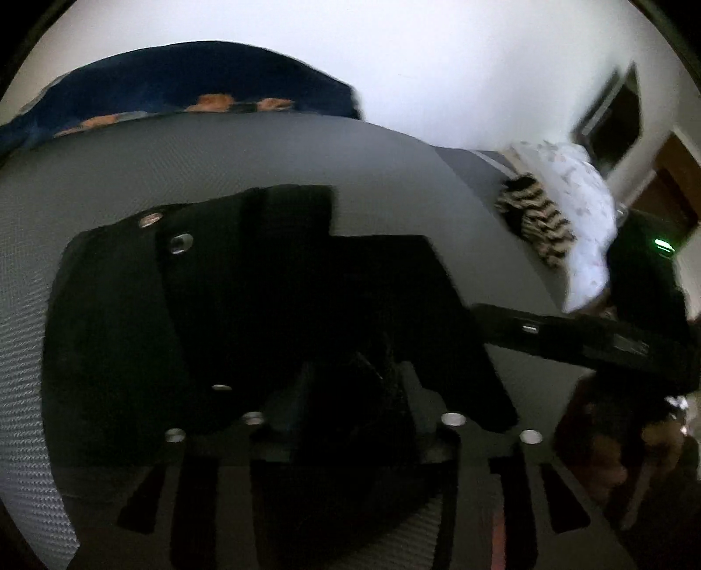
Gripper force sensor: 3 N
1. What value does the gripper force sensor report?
3 N
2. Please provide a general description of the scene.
The view shows a dark garment with metal snaps or buttons lying on a grey textured surface, with gripper jaws in the foreground. Other fabrics lie towards the back in front of a pale wall, and a dark device with a small green light is at the right. The lighting is dim.
3. What's the camera's distance to the striped cloth located at (x=535, y=219) in mm? A rough figure will do. Leave out the unit.
554
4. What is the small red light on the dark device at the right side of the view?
The light is green, not red.
